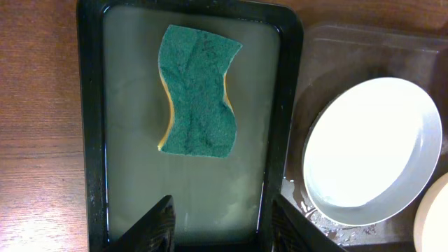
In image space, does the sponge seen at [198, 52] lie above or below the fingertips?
above
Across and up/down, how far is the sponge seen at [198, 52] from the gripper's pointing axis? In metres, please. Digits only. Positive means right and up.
(-0.023, 0.042)
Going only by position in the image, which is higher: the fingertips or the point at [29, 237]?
the fingertips
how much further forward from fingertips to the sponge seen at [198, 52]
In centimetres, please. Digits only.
13.9
